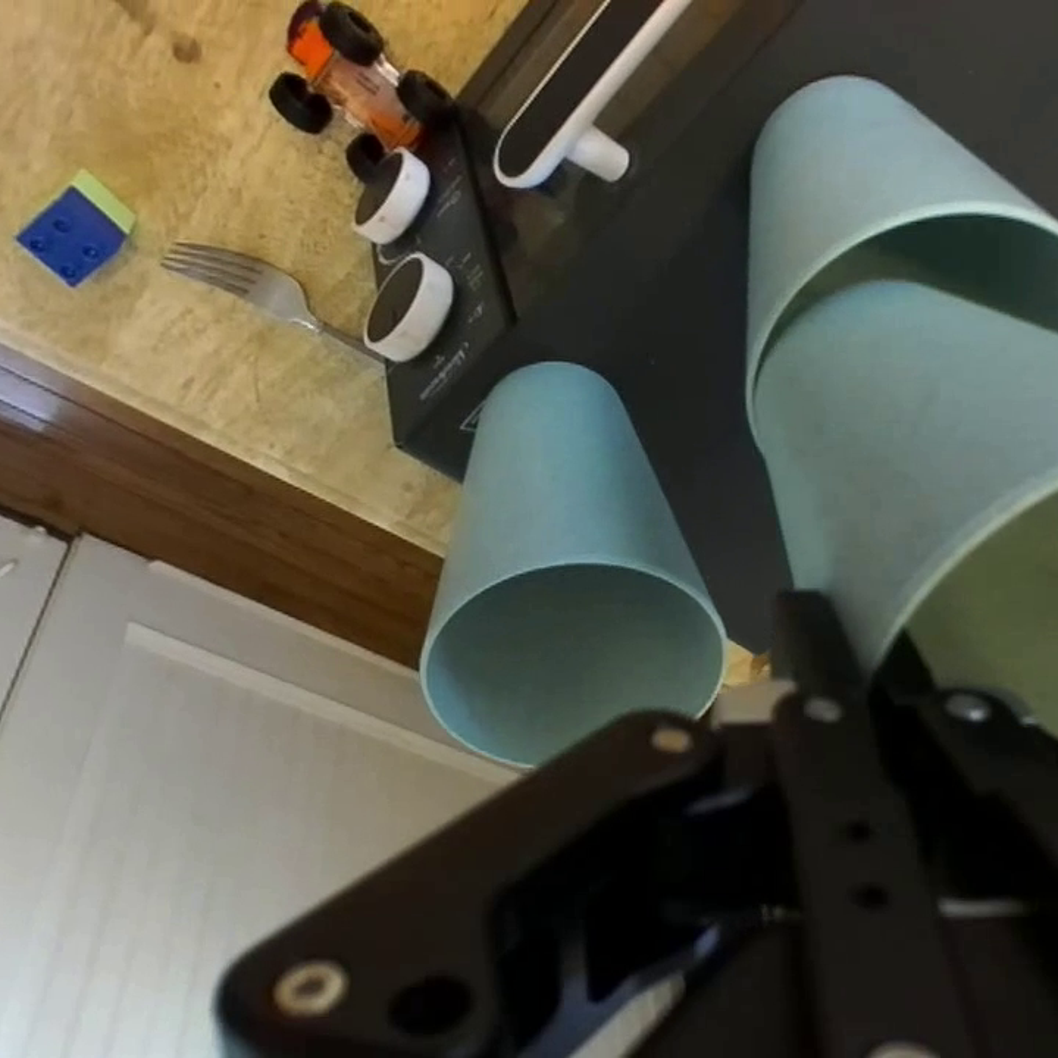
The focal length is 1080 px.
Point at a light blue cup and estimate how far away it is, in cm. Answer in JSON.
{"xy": [572, 634], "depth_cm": 37.4}
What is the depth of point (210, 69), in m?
0.51
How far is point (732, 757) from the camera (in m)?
0.13
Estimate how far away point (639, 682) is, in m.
0.35
